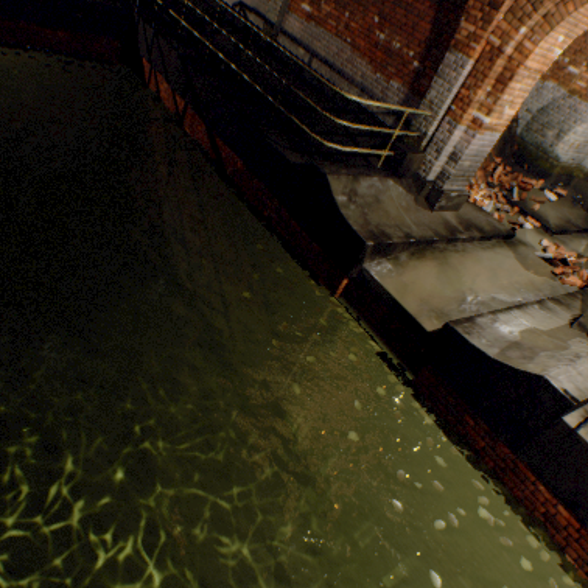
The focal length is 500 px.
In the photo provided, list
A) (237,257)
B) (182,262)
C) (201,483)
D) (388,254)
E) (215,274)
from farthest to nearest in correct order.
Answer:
(182,262)
(215,274)
(237,257)
(201,483)
(388,254)

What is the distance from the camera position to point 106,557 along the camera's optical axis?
7.49 metres

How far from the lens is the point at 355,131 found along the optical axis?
9.93 m

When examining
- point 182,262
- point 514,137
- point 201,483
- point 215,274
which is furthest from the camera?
point 514,137

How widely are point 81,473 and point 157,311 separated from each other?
13.6 ft

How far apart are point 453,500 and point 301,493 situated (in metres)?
3.02

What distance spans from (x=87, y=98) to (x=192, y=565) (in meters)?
11.3

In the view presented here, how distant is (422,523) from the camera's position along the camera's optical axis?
7.20m

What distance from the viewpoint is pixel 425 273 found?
312 inches

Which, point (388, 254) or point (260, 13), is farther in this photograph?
point (260, 13)

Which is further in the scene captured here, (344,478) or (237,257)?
(237,257)

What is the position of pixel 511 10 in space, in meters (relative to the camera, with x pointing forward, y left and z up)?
(7.85, -3.11, 4.09)

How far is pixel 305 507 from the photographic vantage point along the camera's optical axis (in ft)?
28.4

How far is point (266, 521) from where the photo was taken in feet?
27.8

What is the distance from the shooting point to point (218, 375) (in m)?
10.4

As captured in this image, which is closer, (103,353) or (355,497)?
(355,497)

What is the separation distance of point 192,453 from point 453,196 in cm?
673

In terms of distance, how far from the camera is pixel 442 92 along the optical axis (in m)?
8.70

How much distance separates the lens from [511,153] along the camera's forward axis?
13220 millimetres

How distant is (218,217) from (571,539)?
315 inches

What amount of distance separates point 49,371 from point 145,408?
84.7 inches

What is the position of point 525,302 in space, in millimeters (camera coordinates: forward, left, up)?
(8210, -3632, -178)

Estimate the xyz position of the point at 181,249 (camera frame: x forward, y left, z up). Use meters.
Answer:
(11.79, 2.72, 1.01)
